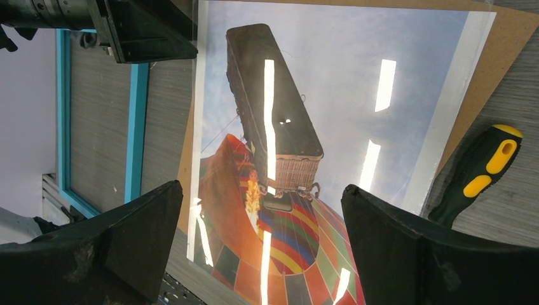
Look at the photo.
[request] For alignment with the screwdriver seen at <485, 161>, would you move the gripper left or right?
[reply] right
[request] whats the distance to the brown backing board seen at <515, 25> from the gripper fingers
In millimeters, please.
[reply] 226
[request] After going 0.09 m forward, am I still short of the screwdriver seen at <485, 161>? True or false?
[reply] false
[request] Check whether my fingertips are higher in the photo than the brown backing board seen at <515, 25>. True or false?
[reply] false
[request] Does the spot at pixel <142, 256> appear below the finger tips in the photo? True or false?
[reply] true
